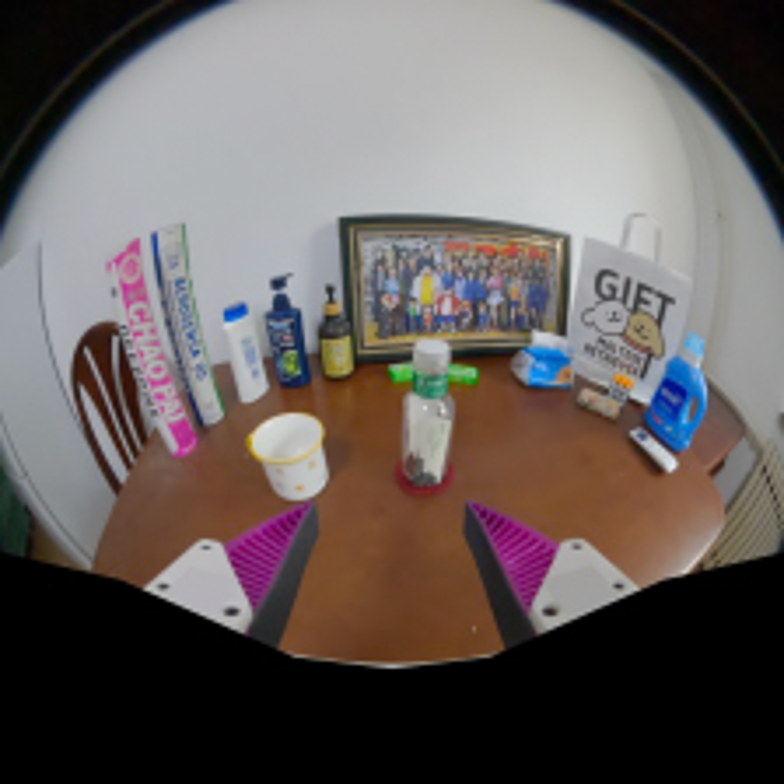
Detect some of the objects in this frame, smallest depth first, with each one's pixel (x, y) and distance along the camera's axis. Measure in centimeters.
1. clear glass bottle: [428, 411], 33.4 cm
2. white cup: [288, 449], 42.1 cm
3. white shampoo bottle: [239, 334], 52.1 cm
4. white gift bag: [628, 313], 52.8 cm
5. blue detergent bottle: [285, 334], 56.9 cm
6. blue tissue pack: [537, 365], 61.3 cm
7. framed group photo: [474, 285], 68.6 cm

